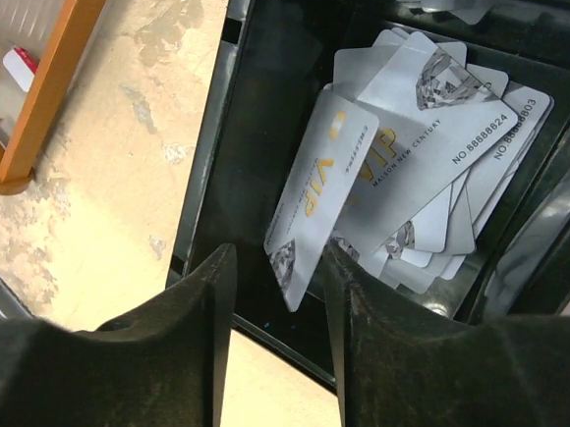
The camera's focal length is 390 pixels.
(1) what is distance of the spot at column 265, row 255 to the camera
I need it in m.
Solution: 0.204 m
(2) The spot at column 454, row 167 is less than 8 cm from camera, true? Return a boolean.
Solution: False
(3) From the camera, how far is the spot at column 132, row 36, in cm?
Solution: 24.4 cm
